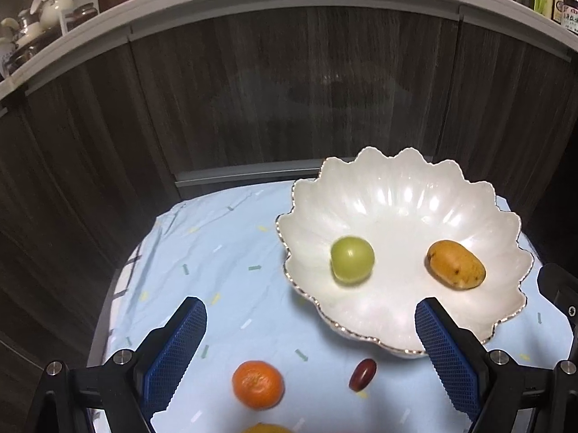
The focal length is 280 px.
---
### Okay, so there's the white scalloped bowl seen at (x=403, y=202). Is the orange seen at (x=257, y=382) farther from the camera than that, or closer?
closer

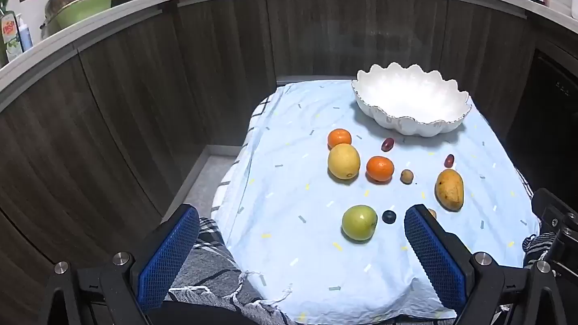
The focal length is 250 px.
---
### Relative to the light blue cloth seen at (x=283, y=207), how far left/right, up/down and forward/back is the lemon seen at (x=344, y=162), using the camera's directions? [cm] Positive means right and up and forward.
(9.5, 6.8, 1.8)

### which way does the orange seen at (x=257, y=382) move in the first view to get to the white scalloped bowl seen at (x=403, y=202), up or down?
up

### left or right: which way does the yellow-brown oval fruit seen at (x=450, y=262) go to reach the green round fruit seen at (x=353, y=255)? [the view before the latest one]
left

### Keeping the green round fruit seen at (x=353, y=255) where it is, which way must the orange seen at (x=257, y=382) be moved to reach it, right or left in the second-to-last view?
right

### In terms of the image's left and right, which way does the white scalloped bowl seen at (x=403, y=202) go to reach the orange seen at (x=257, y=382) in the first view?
left

